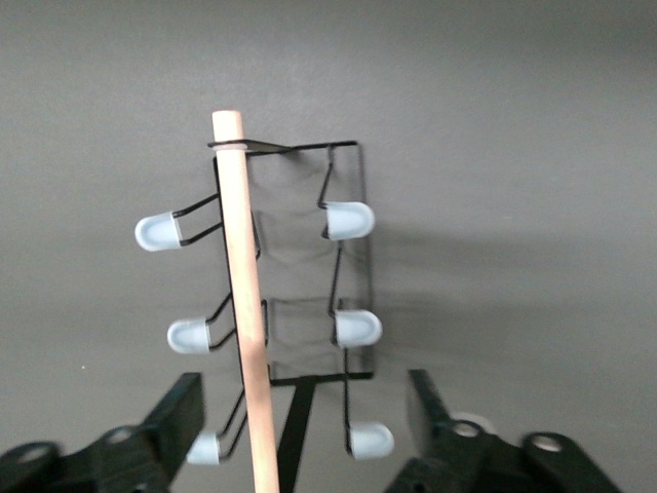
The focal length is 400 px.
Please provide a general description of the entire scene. A black wire rack with pale-tipped prongs stands in front of a plain grey surface, with a light wooden rod running along its left side. Two black gripper fingers are visible at the lower left and lower right of the image.
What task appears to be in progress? The robot appears to be approaching or working with a rack, although the exact task is unclear.
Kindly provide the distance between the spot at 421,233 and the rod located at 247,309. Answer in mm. It's about 211 millimetres.
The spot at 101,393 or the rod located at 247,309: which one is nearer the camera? The rod located at 247,309 is closer.
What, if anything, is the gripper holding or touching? The gripper does not appear to be holding anything, as its fingers are spread apart.
